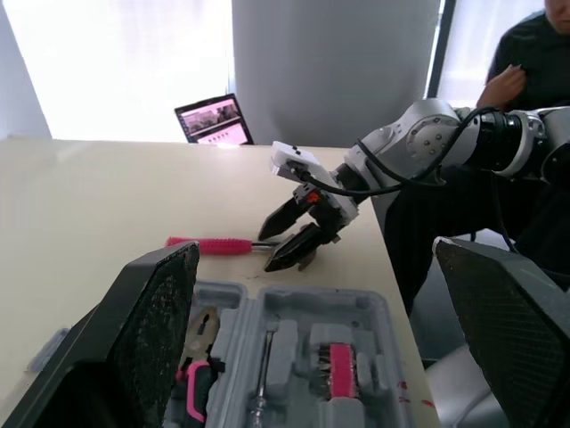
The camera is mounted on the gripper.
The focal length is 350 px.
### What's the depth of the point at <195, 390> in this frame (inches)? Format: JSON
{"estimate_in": 9.3}

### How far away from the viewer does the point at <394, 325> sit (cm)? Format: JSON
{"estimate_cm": 30.5}

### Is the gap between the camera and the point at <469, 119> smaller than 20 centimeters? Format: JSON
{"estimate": false}

